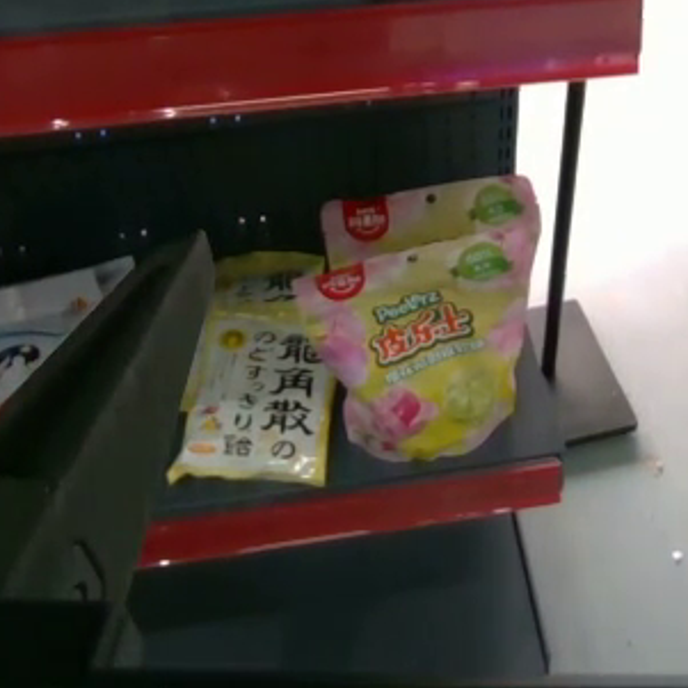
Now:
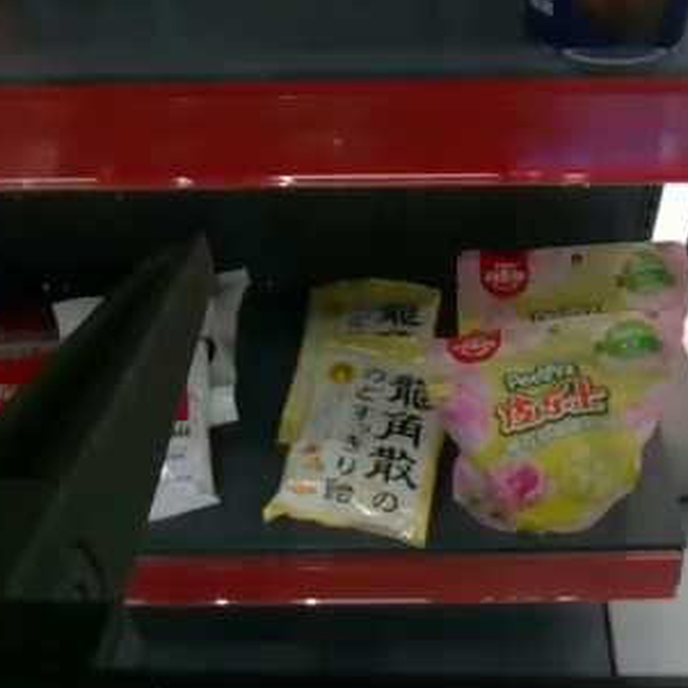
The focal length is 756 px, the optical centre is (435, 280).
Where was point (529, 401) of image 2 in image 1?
[400, 331]
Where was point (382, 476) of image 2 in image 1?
[279, 427]
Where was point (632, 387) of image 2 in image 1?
[491, 308]
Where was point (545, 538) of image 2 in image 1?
[436, 463]
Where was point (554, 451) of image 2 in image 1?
[430, 376]
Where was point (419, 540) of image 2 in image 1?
[319, 480]
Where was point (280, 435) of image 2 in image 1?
[182, 404]
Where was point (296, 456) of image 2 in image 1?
[193, 419]
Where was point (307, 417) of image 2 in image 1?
[202, 382]
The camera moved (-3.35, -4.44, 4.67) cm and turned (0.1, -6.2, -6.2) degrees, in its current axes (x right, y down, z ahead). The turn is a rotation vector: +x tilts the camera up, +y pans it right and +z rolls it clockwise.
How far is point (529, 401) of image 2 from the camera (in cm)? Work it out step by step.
Same point in image 1: (400, 331)
Lens distortion: small
With the camera's turn undone = (400, 331) rotated by (-0.1, 6.2, 6.2) degrees = (476, 333)
Parallax in y = 333 - 401 = -68 px
Pixels from centre = 333 - 280 = 53 px
Depth = (focal length · move down - pixels from centre · move ahead) / parallax = (756 · (-4.44) - 53 · 4.67) / (-68) = (-3356.64 - 247.51) / (-68) = -3604.15 / (-68) = 53.0 cm
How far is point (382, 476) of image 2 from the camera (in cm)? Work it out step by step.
Same point in image 1: (279, 427)
Lens distortion: small
With the camera's turn undone = (279, 427) rotated by (-0.1, 6.2, 6.2) degrees = (348, 413)
Parallax in y = 413 - 476 = -63 px
Pixels from centre = 413 - 280 = 133 px
Depth = (focal length · move down - pixels from centre · move ahead) / parallax = (756 · (-4.44) - 133 · 4.67) / (-63) = (-3356.64 - 621.11) / (-63) = -3977.75 / (-63) = 63.1 cm
